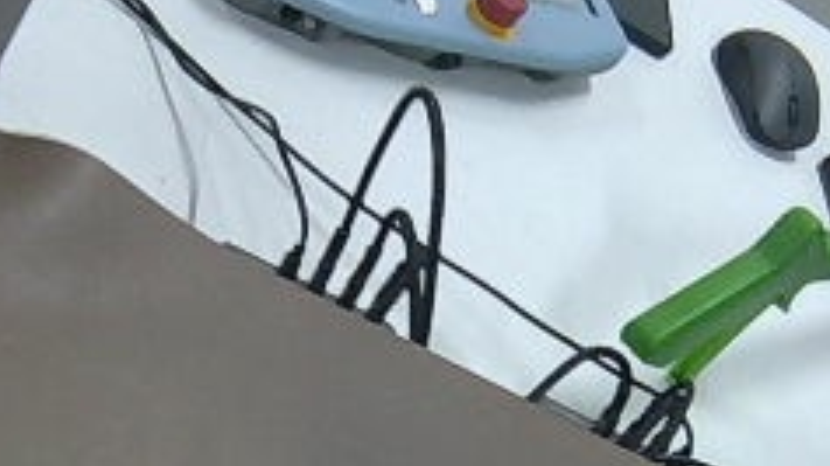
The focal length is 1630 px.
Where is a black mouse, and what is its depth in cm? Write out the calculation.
Location: (765, 75)
Edges: (744, 31), (800, 144)
Size in pixels = √((800 - 744)² + (144 - 31)²) = 126 px
Real size ≈ 9.5 cm
Depth = focal length · real size / size in pixels = 1630 · 9.5 / 126 = 122.9 cm
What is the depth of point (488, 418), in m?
0.632
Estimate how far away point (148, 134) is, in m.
0.782
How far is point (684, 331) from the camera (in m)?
0.818
